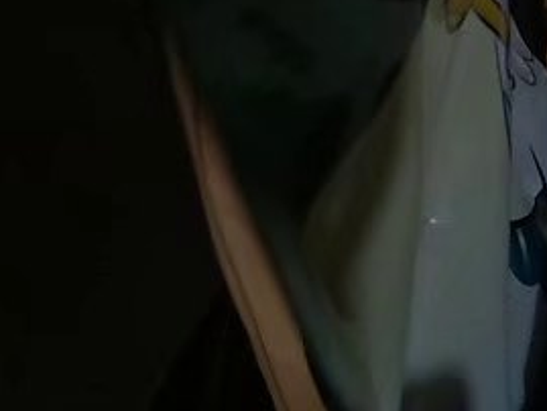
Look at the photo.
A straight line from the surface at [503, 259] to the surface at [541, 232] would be 10mm long.
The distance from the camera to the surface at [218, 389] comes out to 75mm.
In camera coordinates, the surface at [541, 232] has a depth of 83mm.
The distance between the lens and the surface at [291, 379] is 69mm.
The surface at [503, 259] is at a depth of 76mm.
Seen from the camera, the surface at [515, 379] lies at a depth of 81mm.
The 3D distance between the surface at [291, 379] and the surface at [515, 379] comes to 26mm.
